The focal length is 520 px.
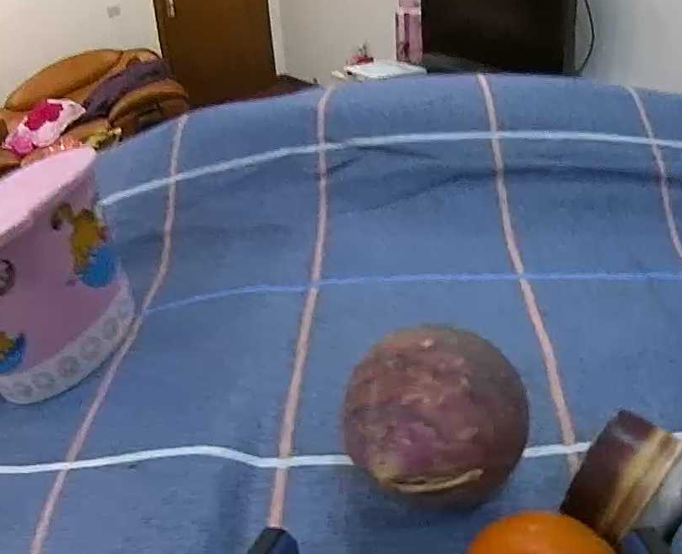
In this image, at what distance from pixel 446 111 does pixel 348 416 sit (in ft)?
0.641

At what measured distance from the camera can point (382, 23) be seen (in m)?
2.521

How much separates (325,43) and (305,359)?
11.349 ft

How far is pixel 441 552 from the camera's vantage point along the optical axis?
118 mm

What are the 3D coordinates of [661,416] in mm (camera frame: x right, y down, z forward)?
(106, 43, 142)

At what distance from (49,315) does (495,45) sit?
1714mm

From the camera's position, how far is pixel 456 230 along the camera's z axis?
0.796ft

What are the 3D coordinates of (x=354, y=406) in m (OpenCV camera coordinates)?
(0.003, 0.032, 0.124)

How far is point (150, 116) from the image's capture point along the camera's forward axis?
2845 millimetres

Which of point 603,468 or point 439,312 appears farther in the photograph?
point 439,312

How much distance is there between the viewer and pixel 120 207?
29.4 cm

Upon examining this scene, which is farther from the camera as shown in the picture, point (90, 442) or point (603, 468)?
point (90, 442)

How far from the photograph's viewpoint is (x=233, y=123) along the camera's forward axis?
291 mm

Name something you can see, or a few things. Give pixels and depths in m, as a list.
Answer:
- big round purple fruit (436,416): 0.110 m

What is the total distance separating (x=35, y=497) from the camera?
0.503 feet

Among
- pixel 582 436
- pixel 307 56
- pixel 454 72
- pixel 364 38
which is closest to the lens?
pixel 582 436

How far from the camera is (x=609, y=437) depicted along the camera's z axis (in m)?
0.107

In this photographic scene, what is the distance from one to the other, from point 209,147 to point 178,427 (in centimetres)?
17.5
